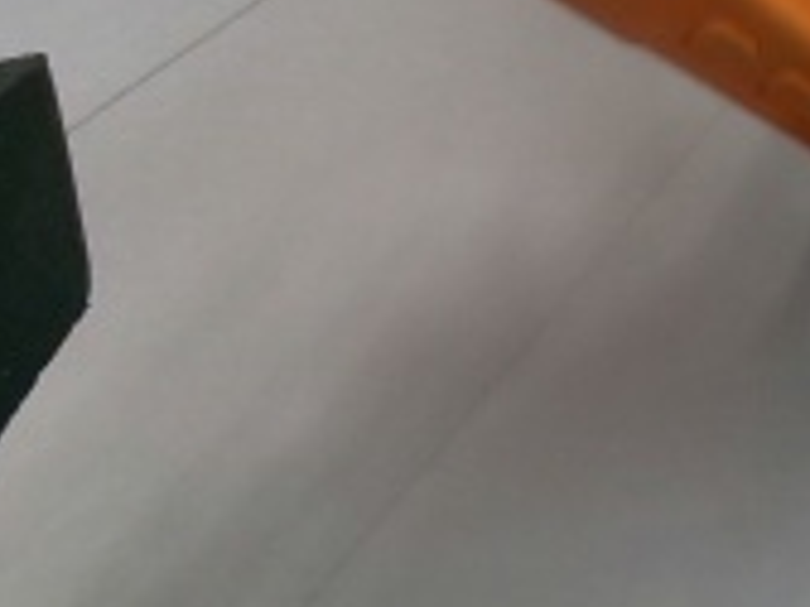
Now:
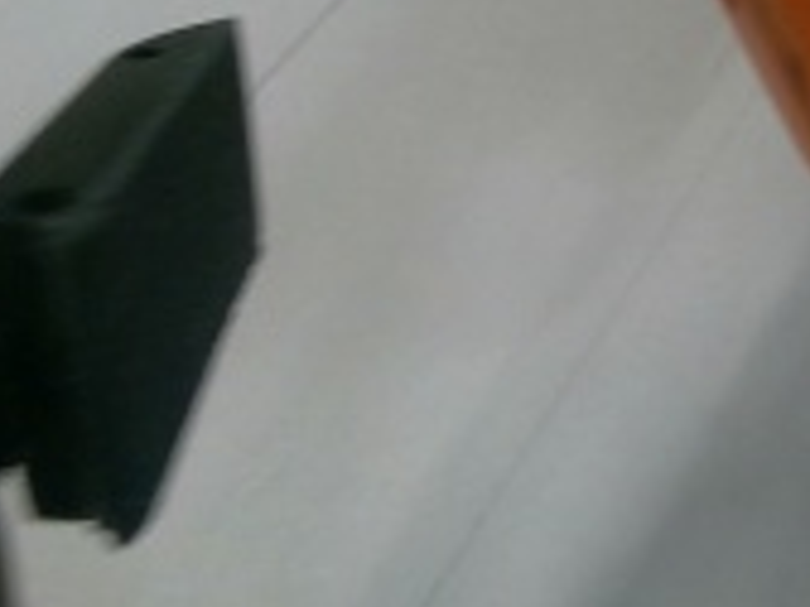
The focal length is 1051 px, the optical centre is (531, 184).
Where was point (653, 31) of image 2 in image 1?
[568, 106]
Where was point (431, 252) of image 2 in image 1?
[308, 291]
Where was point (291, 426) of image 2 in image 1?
[119, 460]
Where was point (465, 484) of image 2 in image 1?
[304, 552]
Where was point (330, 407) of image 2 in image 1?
[167, 444]
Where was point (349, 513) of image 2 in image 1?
[169, 569]
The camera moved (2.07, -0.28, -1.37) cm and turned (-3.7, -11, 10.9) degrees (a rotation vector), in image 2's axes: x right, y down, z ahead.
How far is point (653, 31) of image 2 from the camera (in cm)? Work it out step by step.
Match in image 1: (568, 106)
Lens distortion: small
Corrected for the turn = (568, 106) rotated by (3.7, 11, -10.9) degrees = (751, 9)
Parallax in x = 751 − 653 = 98 px
Pixels from centre = 751 − 531 = 220 px
Depth = (focal length × move right − pixels from centre × move ahead) ÷ parallax = (1051 × 2.07 − 220 × (-1.37)) ÷ 98 = (2175.57 − (-301.4)) ÷ 98 = 2476.97 ÷ 98 = 25.3 cm
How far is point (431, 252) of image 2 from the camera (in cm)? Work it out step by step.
Match in image 1: (308, 291)
Lens distortion: small
Corrected for the turn = (308, 291) rotated by (3.7, 11, -10.9) degrees = (530, 242)
Parallax in x = 530 − 431 = 99 px
Pixels from centre = 530 − 531 = -1 px
Depth = (focal length × move right − pixels from centre × move ahead) ÷ parallax = (1051 × 2.07 − (-1) × (-1.37)) ÷ 99 = (2175.57 − 1.37) ÷ 99 = 2174.2 ÷ 99 = 22.0 cm
